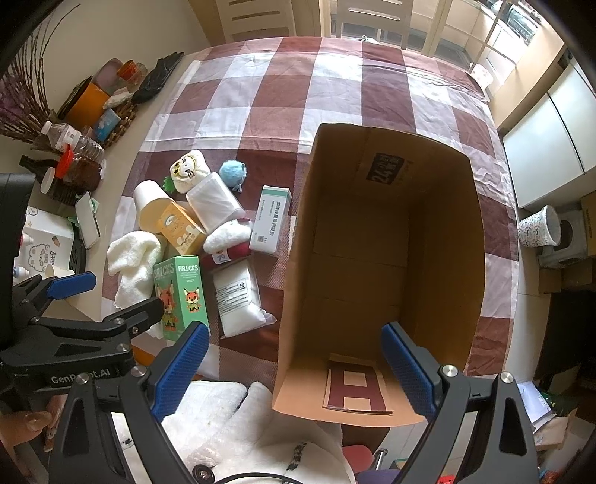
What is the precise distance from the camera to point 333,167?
0.234m

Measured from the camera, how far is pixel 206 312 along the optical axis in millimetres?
324

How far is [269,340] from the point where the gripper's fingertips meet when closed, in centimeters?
20.1

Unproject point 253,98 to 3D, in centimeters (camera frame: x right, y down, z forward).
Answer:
(-7.8, -31.3, 36.9)

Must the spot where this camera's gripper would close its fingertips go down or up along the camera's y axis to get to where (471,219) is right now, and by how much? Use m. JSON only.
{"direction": "up", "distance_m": 0.069}

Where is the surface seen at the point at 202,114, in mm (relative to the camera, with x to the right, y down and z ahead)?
(-187, -296, 380)

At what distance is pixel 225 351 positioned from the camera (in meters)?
0.315

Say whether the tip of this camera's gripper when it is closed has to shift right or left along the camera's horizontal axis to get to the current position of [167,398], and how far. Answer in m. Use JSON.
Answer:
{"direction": "left", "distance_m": 0.049}

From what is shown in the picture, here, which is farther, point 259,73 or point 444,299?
point 259,73

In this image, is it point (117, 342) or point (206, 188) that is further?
point (206, 188)

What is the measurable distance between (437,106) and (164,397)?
566 mm

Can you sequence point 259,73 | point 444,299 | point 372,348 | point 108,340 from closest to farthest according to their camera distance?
point 108,340 → point 444,299 → point 372,348 → point 259,73

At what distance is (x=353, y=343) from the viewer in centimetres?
29.1

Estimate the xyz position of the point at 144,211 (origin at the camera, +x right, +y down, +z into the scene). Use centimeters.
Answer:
(-22.4, -7.0, 28.9)

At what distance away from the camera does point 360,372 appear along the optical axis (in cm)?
22.6

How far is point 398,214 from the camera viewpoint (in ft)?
0.982

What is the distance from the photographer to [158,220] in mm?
307

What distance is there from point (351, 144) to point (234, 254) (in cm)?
19.3

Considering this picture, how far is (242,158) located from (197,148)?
0.103 m

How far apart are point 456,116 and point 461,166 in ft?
1.040

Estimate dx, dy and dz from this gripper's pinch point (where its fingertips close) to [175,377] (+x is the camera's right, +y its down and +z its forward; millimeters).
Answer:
(-49, 13, -54)

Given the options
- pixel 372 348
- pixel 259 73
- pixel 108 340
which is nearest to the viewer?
pixel 108 340

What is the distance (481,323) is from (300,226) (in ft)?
1.142

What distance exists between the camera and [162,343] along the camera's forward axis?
0.328 metres

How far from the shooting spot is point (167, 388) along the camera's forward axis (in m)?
0.068

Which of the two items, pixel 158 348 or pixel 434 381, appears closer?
pixel 434 381

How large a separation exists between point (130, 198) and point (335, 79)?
48.3cm
